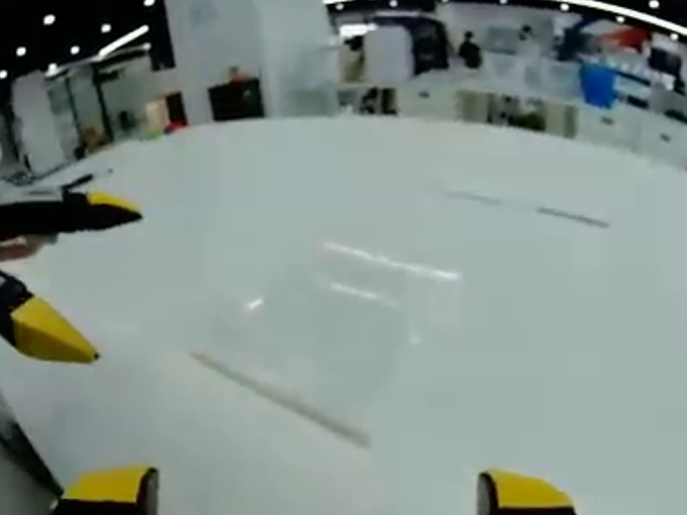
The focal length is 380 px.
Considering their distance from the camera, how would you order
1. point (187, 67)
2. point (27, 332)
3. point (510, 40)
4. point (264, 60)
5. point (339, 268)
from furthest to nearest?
1. point (510, 40)
2. point (187, 67)
3. point (264, 60)
4. point (339, 268)
5. point (27, 332)

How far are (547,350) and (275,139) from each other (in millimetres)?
928

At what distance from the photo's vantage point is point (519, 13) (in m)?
4.67

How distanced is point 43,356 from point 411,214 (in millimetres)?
448

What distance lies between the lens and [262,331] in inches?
12.62

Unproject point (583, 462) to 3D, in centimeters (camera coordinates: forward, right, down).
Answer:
(18.2, 15.8, 12.6)

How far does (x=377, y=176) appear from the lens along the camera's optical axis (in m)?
0.65

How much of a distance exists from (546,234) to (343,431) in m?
0.37

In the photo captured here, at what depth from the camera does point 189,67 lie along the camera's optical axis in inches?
105.04

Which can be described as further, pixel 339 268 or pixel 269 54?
pixel 269 54

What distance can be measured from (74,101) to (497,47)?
21.229 feet

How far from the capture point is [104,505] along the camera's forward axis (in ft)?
0.21

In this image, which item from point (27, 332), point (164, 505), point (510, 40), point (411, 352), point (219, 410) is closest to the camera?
point (27, 332)

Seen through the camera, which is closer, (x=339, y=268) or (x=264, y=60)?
(x=339, y=268)

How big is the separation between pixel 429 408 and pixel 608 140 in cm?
240.0

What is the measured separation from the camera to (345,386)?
0.26m

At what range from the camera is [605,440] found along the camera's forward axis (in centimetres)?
19.1

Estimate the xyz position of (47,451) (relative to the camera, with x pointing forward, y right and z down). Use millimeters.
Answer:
(201, -230, 148)

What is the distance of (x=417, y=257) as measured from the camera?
410mm

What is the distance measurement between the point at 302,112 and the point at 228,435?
2.90 metres

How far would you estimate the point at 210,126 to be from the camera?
1.45 m

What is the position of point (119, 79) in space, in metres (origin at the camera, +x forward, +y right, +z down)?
(4.645, -3.348, -2.830)

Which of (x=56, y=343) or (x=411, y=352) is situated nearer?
(x=56, y=343)
